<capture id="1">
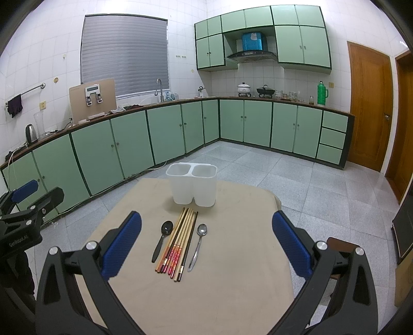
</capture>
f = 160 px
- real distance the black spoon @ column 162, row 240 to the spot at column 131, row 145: 1.4 m
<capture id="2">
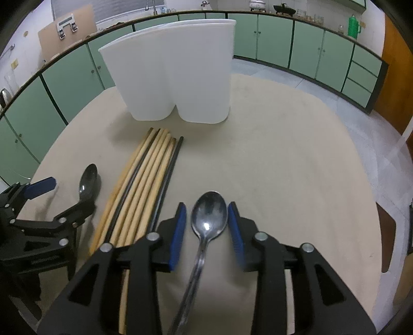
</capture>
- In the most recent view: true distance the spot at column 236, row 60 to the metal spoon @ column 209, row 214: 2.3 m
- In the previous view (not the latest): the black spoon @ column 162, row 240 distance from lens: 0.4 m
